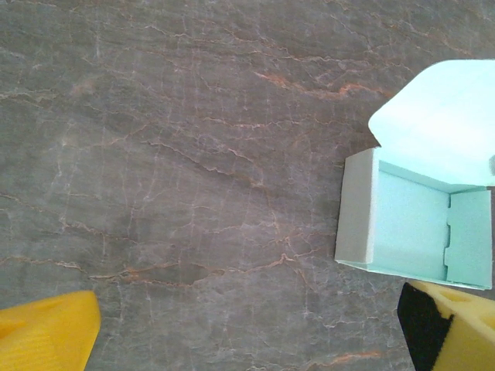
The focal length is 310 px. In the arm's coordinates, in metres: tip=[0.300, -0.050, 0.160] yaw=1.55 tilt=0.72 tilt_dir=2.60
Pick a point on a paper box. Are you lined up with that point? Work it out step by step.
Paper box: at (414, 219)
Where the gripper would land if lowered vertically: (170, 262)
Gap right in the picture ≈ 0.252 m
Gap up in the picture ≈ 0.034 m
Picture right, in the arm's axes = (cos(yaw), sin(yaw)) = (cos(1.55), sin(1.55)) = (0.021, 1.000)
Picture up, in the arm's axes = (-sin(yaw), cos(yaw)) = (-1.000, 0.021)
Move = gap right × picture right + gap up × picture up = 0.252 × (0.021, 1.000) + 0.034 × (-1.000, 0.021) = (-0.029, 0.253) m
New position = tip + move = (0.300, -0.050) + (-0.029, 0.253) = (0.271, 0.203) m
Length of the move = √((-0.029)² + 0.253²) = 0.255 m
Lined up (within 0.02 m)? 0.255 ≥ 0.02, so no
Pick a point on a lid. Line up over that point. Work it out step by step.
Lid: at (434, 131)
Where the gripper would land if lowered vertically: (170, 262)
Gap right in the picture ≈ 0.195 m
Gap up in the picture ≈ 0.102 m
Picture right, in the arm's axes = (cos(yaw), sin(yaw)) = (cos(1.55), sin(1.55)) = (0.021, 1.000)
Picture up, in the arm's axes = (-sin(yaw), cos(yaw)) = (-1.000, 0.021)
Move = gap right × picture right + gap up × picture up = 0.195 × (0.021, 1.000) + 0.102 × (-1.000, 0.021) = (-0.098, 0.197) m
New position = tip + move = (0.300, -0.050) + (-0.098, 0.197) = (0.202, 0.147) m
Length of the move = √((-0.098)² + 0.197²) = 0.220 m
Lined up already (within 0.02 m)? 0.220 ≥ 0.02, so no
